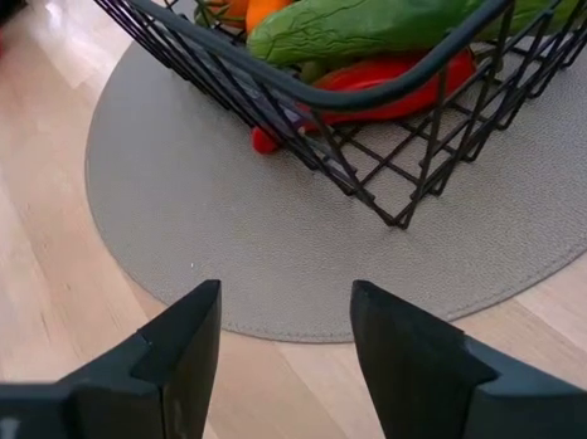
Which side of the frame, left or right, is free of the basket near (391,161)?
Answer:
left
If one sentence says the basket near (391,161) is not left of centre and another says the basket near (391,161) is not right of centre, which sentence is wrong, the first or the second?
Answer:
the second
